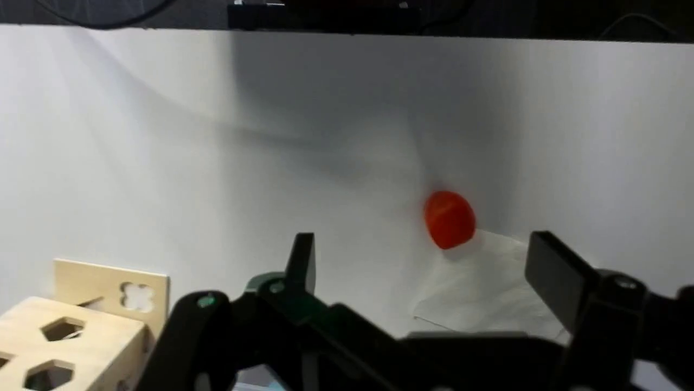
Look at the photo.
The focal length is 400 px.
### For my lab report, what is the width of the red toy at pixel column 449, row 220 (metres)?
0.049 m

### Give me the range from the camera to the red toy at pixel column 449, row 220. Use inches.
15.7 in

